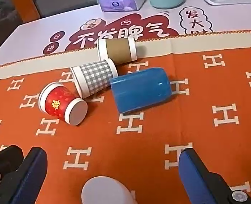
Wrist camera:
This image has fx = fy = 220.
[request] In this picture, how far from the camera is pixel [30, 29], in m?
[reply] 0.835
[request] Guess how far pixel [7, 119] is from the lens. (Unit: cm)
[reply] 49.0
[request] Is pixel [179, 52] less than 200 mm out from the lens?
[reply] No
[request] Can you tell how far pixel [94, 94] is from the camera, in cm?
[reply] 48.0
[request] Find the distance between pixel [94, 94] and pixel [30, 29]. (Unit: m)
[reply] 0.567
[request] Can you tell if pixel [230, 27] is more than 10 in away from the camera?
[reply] Yes
